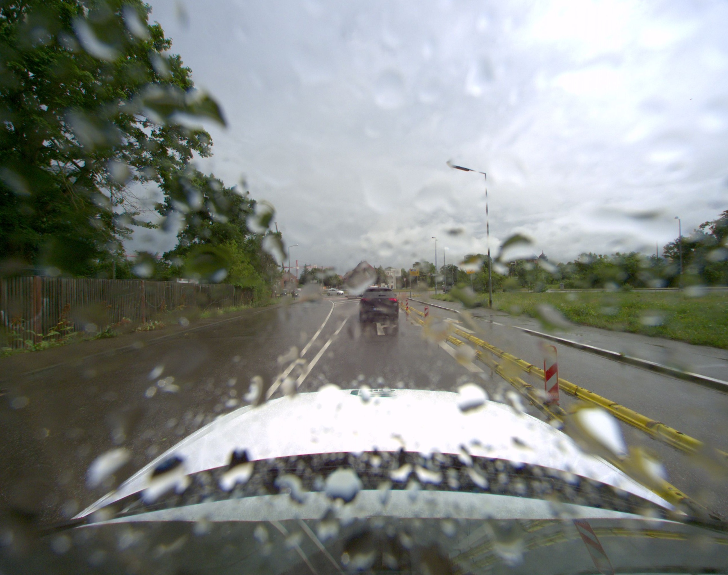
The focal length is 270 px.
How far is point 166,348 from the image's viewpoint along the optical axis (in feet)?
42.8

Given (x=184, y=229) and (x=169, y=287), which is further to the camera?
(x=184, y=229)

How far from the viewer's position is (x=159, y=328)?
11471 millimetres

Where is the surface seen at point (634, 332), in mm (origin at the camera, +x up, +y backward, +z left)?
(-1284, -7690, -7502)

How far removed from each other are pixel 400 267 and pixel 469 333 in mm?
34682

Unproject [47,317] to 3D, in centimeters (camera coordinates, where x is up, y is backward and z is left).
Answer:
(-92, -806, 953)

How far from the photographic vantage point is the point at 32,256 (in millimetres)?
15701

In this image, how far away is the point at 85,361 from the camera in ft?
21.7

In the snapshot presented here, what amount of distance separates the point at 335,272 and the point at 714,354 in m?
39.2

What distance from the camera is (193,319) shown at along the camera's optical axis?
47.1 feet

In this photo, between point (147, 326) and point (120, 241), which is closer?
point (147, 326)

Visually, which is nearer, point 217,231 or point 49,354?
point 49,354

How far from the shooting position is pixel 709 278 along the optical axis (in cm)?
5381

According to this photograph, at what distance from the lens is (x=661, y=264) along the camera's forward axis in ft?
192

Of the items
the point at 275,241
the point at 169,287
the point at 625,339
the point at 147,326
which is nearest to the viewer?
the point at 625,339

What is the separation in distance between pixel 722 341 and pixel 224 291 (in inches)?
904

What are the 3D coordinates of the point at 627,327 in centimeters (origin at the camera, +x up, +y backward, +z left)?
(-121, -797, -754)

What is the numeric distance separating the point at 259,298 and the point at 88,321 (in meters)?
17.4

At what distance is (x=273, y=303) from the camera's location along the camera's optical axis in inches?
1183

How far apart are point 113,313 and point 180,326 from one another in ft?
8.15

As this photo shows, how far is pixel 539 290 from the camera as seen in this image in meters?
39.3

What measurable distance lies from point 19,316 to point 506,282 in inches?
1729

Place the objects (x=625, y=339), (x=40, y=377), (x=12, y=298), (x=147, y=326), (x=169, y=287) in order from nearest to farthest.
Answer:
(x=40, y=377) < (x=625, y=339) < (x=12, y=298) < (x=147, y=326) < (x=169, y=287)
